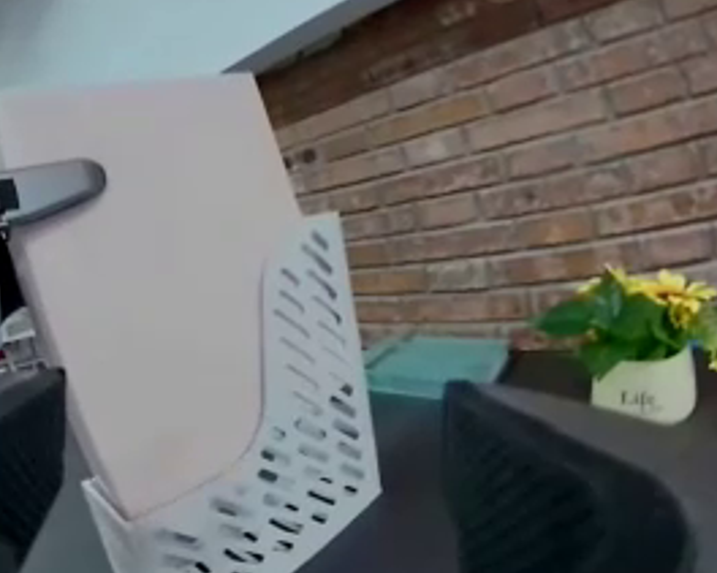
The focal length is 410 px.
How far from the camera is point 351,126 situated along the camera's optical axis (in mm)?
816

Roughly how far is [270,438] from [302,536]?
113 millimetres

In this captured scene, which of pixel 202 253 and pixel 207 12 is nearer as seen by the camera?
pixel 202 253

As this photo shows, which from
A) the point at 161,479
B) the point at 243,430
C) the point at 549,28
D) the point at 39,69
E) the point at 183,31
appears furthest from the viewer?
the point at 39,69

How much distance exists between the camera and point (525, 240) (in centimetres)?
71.2

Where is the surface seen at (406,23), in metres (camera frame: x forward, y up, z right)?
(0.694, 0.495, 0.115)

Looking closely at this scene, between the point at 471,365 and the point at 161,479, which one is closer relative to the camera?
the point at 161,479

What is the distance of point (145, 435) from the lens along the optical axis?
0.877 feet

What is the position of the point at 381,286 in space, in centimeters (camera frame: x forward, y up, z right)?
(87.6, -0.1, 4.8)

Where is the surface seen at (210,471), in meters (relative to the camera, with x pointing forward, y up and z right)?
(0.301, -0.146, -0.105)

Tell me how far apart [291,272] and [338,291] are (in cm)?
6.0

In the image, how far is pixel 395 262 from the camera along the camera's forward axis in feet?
2.779

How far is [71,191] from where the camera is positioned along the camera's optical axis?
21.4 cm

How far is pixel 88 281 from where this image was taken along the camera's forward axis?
0.238 m

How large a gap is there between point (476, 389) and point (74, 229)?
0.846ft

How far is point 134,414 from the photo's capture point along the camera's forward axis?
262mm

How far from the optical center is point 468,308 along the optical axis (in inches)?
31.20

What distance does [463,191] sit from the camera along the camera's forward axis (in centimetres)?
74.2

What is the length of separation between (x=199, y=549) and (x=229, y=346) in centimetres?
16.2

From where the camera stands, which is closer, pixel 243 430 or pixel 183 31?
pixel 243 430

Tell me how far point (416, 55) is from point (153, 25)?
30.36 inches

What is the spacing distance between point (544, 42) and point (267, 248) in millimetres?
591

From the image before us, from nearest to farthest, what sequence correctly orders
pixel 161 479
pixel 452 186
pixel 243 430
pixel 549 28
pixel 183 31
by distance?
pixel 161 479 < pixel 243 430 < pixel 549 28 < pixel 452 186 < pixel 183 31
